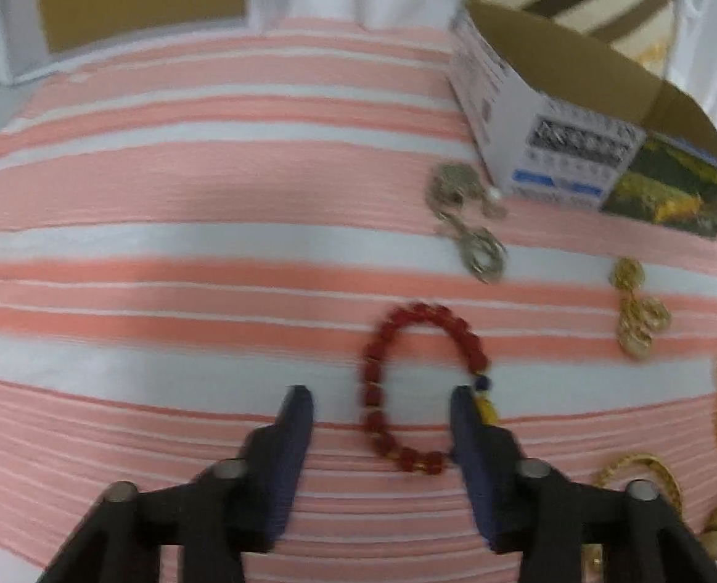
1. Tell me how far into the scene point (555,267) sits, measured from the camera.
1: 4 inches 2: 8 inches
2
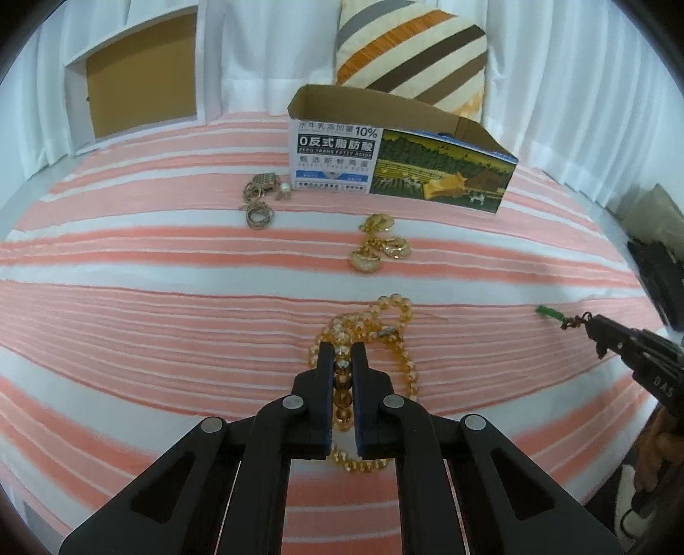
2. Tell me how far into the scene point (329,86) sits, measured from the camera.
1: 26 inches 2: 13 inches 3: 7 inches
2
